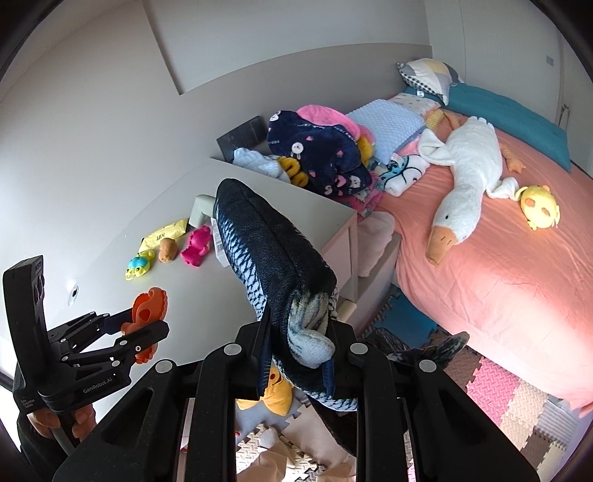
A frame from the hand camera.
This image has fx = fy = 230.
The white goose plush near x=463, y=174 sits 59 cm from the camera.
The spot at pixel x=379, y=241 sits 63 cm from the camera.
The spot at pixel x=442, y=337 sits 80 cm from the camera.
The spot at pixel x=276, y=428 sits 73 cm from the camera.
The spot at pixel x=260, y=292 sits 12 cm from the camera.
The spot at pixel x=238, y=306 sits 28 cm from the camera.
